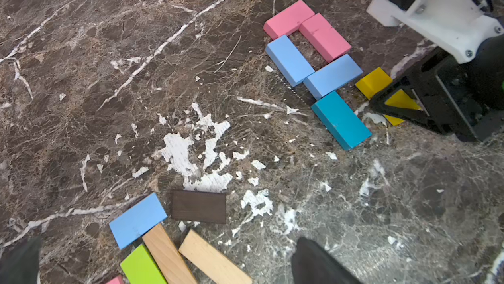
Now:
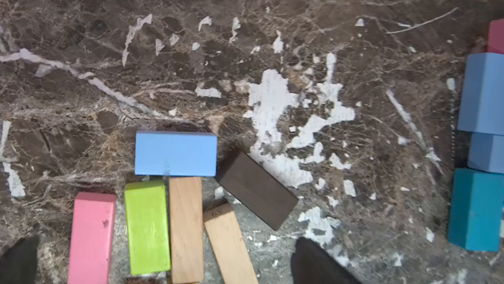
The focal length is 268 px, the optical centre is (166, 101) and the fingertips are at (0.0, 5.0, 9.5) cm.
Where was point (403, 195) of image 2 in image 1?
[294, 144]
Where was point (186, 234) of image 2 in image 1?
[172, 266]
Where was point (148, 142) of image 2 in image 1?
[117, 223]
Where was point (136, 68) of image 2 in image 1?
[94, 188]
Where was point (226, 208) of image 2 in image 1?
[190, 232]
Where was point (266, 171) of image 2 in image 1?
[200, 191]
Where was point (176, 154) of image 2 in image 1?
[137, 219]
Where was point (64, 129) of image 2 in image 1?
[71, 253]
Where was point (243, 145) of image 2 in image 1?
[178, 186]
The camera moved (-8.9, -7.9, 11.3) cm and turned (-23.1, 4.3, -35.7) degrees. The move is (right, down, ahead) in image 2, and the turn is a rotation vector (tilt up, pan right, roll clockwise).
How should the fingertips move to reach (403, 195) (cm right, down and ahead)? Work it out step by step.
Same point in image 1: (294, 144)
Lens distortion: small
Corrected for the turn = (294, 144) rotated by (23.1, -4.3, 35.7) degrees = (253, 99)
Shift in x = 253 - 403 = -150 px
Pixels from centre = 253 - 166 = 87 px
Depth = (focal length · move right - pixels from centre · move ahead) / shift = (268 · (-8.9) - 87 · 11.3) / (-150) = (-2385.2 - 983.1) / (-150) = -3368.3 / (-150) = 22.5 cm
Right of the camera ≈ 20.0 cm
Down from the camera ≈ 7.4 cm
Offset = (right, down, depth) - fingertips = (20.0, 7.4, 22.5) - (0.0, 5.0, 9.5) = (20.0, 2.4, 13.0) cm
If I closed now, would that point be between the fingertips? no
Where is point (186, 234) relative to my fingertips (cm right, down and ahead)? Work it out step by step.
Same point in image 1: (172, 266)
Lens distortion: small
Corrected for the turn = (172, 266) rotated by (23.1, -4.3, 35.7) degrees = (98, 119)
Shift in y = 119 - 234 = -115 px
Pixels from centre = 119 - 101 = 18 px
Depth = (focal length · move down - pixels from centre · move ahead) / shift = (268 · (-7.9) - 18 · 11.3) / (-115) = (-2117.2 - 203.4) / (-115) = -2320.6 / (-115) = 20.2 cm
Right of the camera ≈ 1.6 cm
Down from the camera ≈ 9.4 cm
Offset = (right, down, depth) - fingertips = (1.6, 9.4, 20.2) - (0.0, 5.0, 9.5) = (1.6, 4.4, 10.7) cm
If I closed now, would that point be between the fingertips? no
